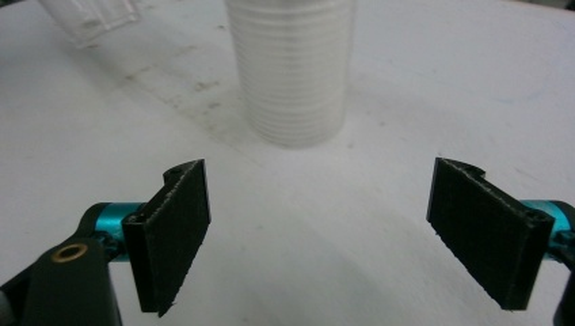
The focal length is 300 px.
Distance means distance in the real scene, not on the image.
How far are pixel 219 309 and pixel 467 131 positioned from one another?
189mm

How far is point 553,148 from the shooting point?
0.613ft

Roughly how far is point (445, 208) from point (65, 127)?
0.839 feet

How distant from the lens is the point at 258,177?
0.180 metres

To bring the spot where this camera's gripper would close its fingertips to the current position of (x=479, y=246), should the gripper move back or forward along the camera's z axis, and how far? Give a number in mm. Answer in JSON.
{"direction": "back", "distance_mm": 35}

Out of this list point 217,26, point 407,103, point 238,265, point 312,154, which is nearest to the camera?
point 238,265

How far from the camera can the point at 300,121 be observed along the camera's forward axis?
0.177 m

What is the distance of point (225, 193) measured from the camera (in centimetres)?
17.3

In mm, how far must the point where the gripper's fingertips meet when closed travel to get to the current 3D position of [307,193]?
60

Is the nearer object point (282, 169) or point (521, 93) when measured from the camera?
point (282, 169)

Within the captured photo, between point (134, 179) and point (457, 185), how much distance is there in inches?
6.88

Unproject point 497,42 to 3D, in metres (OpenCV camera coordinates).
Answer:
(0.198, -0.113, 0.276)

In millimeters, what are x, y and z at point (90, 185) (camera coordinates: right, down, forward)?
(-122, 14, 182)

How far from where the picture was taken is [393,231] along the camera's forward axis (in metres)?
0.153

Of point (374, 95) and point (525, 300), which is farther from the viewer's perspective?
point (374, 95)

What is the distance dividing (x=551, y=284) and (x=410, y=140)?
102 millimetres

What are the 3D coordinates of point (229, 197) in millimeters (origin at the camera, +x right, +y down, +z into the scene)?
(-33, 20, 171)

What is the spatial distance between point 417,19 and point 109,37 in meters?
0.338

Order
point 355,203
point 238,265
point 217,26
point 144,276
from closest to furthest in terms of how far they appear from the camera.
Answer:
1. point 144,276
2. point 238,265
3. point 355,203
4. point 217,26

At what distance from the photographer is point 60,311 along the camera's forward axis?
0.148ft

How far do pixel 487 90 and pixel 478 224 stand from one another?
0.654ft

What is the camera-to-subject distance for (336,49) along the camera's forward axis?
0.506ft

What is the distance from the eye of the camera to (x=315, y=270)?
0.141 m

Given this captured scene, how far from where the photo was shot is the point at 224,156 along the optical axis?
0.193 m

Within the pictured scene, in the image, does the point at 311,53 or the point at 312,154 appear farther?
the point at 312,154

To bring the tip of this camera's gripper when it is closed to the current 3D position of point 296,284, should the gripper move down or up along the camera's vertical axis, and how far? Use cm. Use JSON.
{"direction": "down", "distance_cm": 5.0}

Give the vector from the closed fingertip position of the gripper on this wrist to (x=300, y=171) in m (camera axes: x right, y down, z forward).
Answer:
(-0.001, -0.001, 0.070)
